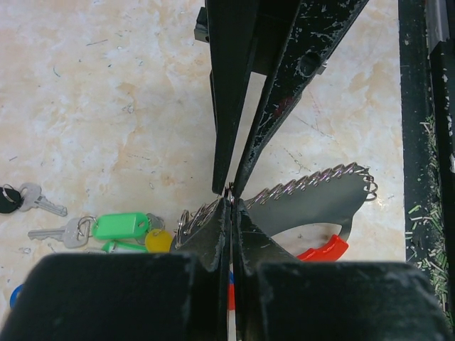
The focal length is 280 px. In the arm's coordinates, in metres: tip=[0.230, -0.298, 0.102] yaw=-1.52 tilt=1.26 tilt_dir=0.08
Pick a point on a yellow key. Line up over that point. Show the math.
Yellow key: pixel (158, 239)
Going straight down, the gripper lands at: (243, 235)
Offset right in the picture ~ -0.066 m
Offset up in the picture ~ -0.006 m
Picture right, in the arm's axes = (cos(yaw), sin(yaw)) = (cos(-1.52), sin(-1.52)) = (0.051, -0.999)
Picture up, in the arm's axes = (-sin(yaw), cos(yaw)) = (0.999, 0.051)
Move = offset right * picture right + offset up * picture up = -0.066 * (0.051, -0.999) + (-0.006) * (0.999, 0.051) = (-0.009, 0.066) m
Target = tip + move = (0.230, -0.298) + (-0.009, 0.066) = (0.221, -0.232) m
Distance to move = sqrt((-0.009)**2 + 0.066**2) = 0.067 m
Lined up before the move (within 0.02 m)? 0.067 >= 0.02, so no
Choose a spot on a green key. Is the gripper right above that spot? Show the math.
Green key: pixel (124, 225)
Going straight down, the gripper lands at: (243, 235)
Offset right in the picture ~ -0.098 m
Offset up in the picture ~ 0.006 m
Picture right, in the arm's axes = (cos(yaw), sin(yaw)) = (cos(-1.52), sin(-1.52)) = (0.051, -0.999)
Picture up, in the arm's axes = (-sin(yaw), cos(yaw)) = (0.999, 0.051)
Move = offset right * picture right + offset up * picture up = -0.098 * (0.051, -0.999) + 0.006 * (0.999, 0.051) = (0.001, 0.098) m
Target = tip + move = (0.230, -0.298) + (0.001, 0.098) = (0.231, -0.200) m
Distance to move = sqrt(0.001**2 + 0.098**2) = 0.098 m
Lined up (within 0.02 m)? 0.098 >= 0.02, so no
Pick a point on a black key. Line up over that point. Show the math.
Black key: pixel (11, 202)
Going straight down, the gripper lands at: (243, 235)
Offset right in the picture ~ -0.199 m
Offset up in the picture ~ 0.026 m
Picture right, in the arm's axes = (cos(yaw), sin(yaw)) = (cos(-1.52), sin(-1.52)) = (0.051, -0.999)
Picture up, in the arm's axes = (-sin(yaw), cos(yaw)) = (0.999, 0.051)
Move = offset right * picture right + offset up * picture up = -0.199 * (0.051, -0.999) + 0.026 * (0.999, 0.051) = (0.016, 0.200) m
Target = tip + move = (0.230, -0.298) + (0.016, 0.200) = (0.246, -0.098) m
Distance to move = sqrt(0.016**2 + 0.200**2) = 0.201 m
Lined up before the move (within 0.02 m)? 0.201 >= 0.02, so no
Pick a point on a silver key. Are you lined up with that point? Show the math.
Silver key: pixel (33, 200)
Going straight down, the gripper lands at: (243, 235)
Offset right in the picture ~ -0.186 m
Offset up in the picture ~ 0.029 m
Picture right, in the arm's axes = (cos(yaw), sin(yaw)) = (cos(-1.52), sin(-1.52)) = (0.051, -0.999)
Picture up, in the arm's axes = (-sin(yaw), cos(yaw)) = (0.999, 0.051)
Move = offset right * picture right + offset up * picture up = -0.186 * (0.051, -0.999) + 0.029 * (0.999, 0.051) = (0.019, 0.187) m
Target = tip + move = (0.230, -0.298) + (0.019, 0.187) = (0.249, -0.111) m
Distance to move = sqrt(0.019**2 + 0.187**2) = 0.188 m
Lined up (within 0.02 m)? 0.188 >= 0.02, so no
